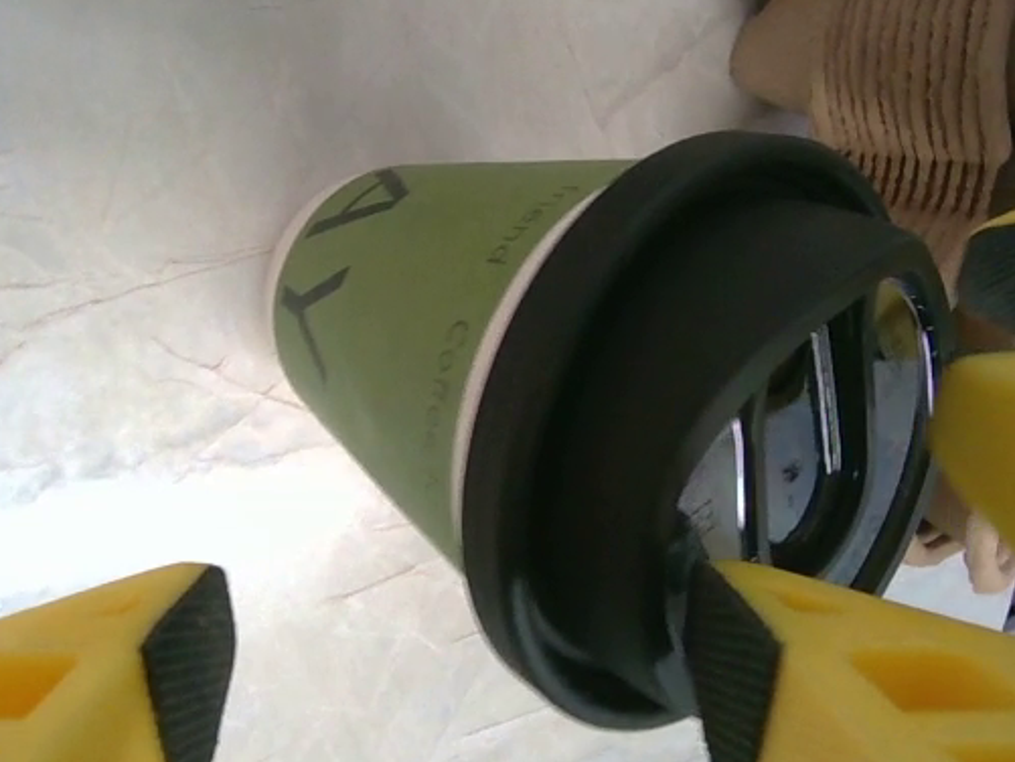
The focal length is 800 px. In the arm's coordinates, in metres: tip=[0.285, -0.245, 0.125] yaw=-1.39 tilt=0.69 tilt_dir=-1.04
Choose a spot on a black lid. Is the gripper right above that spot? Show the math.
Black lid: pixel (736, 244)
Where the gripper would land: (459, 603)
Gap right in the image ≈ 0.033 m
Gap up in the image ≈ 0.041 m
Image right, in the arm's axes = (cos(yaw), sin(yaw)) = (cos(-1.39), sin(-1.39)) = (0.180, -0.984)
Image up, in the arm's axes = (-sin(yaw), cos(yaw)) = (0.984, 0.180)
Move = gap right × image right + gap up × image up = 0.033 × (0.180, -0.984) + 0.041 × (0.984, 0.180) = (0.046, -0.025) m
New position = tip + move = (0.285, -0.245) + (0.046, -0.025) = (0.331, -0.270) m
Length of the move = √(0.046² + (-0.025)²) = 0.052 m
Lined up (within 0.02 m)? 0.052 ≥ 0.02, so no
